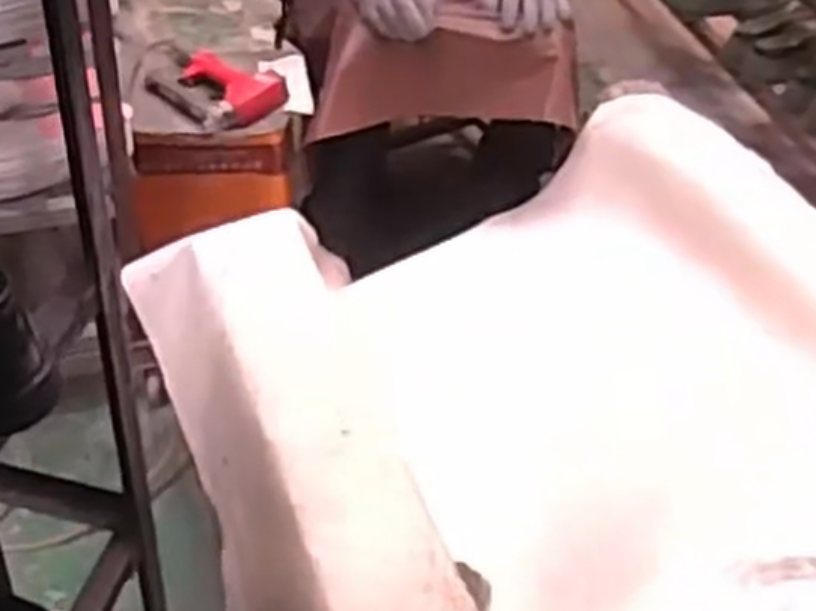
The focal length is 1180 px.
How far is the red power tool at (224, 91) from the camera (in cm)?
172.6
